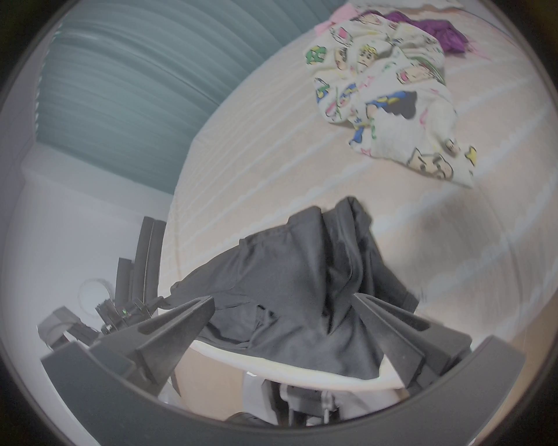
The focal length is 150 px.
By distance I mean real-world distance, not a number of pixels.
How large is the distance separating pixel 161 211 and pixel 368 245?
256.1cm

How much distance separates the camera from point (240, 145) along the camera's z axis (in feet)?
1.29

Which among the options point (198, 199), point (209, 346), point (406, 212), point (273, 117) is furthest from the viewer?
point (198, 199)

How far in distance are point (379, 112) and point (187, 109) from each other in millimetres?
1751

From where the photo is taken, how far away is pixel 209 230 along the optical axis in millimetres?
362

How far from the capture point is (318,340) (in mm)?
121

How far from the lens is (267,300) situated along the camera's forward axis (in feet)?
0.53

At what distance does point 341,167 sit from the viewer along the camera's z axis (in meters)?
0.18

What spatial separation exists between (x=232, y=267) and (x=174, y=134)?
1852 mm

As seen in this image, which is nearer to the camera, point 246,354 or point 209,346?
point 246,354

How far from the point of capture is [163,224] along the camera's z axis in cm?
184.8

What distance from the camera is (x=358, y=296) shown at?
8.2 cm

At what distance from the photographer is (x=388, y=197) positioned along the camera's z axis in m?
0.14

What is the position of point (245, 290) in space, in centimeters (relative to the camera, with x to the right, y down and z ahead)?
(-4.7, 9.3, 19.8)

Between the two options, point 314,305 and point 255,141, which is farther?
point 255,141

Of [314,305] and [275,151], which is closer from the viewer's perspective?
[314,305]

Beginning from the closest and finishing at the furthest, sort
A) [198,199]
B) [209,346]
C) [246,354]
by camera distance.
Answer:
[246,354]
[209,346]
[198,199]

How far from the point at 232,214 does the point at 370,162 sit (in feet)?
0.87

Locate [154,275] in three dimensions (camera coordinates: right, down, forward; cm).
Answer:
(-155.3, 65.6, 149.5)

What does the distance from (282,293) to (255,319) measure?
0.229ft

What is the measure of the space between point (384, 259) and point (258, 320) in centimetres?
16.1

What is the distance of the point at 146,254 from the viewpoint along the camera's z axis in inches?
60.72

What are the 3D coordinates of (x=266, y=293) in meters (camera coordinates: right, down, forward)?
(-0.015, 0.081, 0.166)
